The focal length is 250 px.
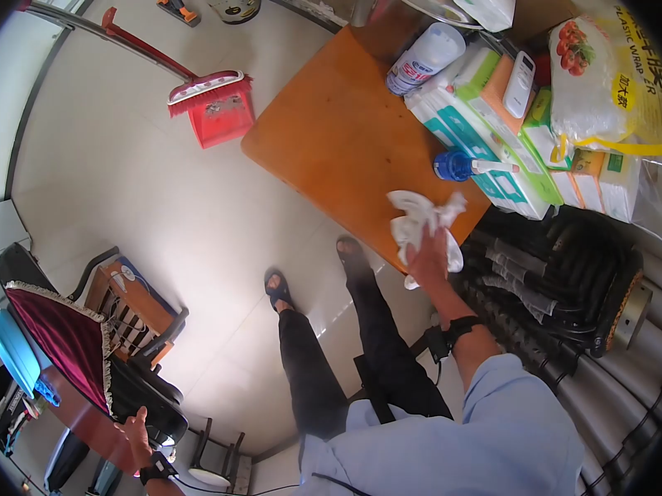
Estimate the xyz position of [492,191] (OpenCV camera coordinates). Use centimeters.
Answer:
(39.5, -13.7, 51.6)

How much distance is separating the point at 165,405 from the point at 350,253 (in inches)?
33.82

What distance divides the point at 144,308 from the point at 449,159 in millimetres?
1240

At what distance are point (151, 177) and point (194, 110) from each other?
377 millimetres

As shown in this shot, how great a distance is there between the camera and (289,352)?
0.777 metres

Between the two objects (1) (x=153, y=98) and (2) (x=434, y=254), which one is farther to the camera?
(1) (x=153, y=98)

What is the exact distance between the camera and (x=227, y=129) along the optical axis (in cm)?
86.0

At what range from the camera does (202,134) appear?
86.1 centimetres

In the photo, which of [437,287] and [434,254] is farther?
[434,254]

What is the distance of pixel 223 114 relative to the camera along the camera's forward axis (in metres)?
0.841

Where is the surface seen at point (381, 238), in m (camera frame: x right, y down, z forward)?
(0.117, -0.023, 0.577)

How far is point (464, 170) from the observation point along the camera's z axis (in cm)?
44.9

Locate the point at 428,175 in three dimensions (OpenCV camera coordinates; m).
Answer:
(0.228, -0.168, 0.543)

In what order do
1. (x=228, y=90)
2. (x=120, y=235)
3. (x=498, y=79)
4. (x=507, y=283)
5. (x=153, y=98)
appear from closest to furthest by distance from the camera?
1. (x=498, y=79)
2. (x=507, y=283)
3. (x=228, y=90)
4. (x=153, y=98)
5. (x=120, y=235)

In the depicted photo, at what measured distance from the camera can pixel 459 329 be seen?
0.407 metres

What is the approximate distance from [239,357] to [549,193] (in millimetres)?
1435

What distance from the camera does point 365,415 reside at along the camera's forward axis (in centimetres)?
43.6

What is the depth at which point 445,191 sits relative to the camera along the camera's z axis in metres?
0.555

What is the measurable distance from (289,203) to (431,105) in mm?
674

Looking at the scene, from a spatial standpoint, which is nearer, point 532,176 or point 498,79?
point 498,79

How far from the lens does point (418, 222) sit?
1.805 ft

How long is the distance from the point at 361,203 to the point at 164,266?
98.1 cm

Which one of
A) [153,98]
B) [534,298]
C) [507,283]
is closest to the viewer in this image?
[534,298]
